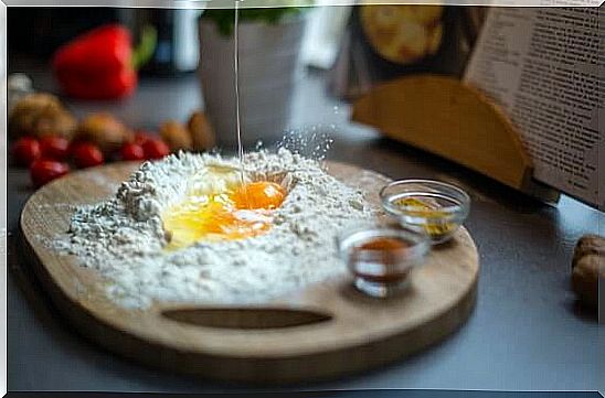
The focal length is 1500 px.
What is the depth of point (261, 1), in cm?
145.3
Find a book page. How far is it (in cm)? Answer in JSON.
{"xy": [550, 89], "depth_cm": 127.5}
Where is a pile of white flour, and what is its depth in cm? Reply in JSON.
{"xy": [215, 264], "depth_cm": 108.0}
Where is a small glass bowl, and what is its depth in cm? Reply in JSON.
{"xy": [382, 258], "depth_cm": 106.1}
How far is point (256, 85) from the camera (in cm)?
150.0
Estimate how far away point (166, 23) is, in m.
1.773
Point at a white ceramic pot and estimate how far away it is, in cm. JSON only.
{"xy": [254, 78], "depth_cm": 149.8}
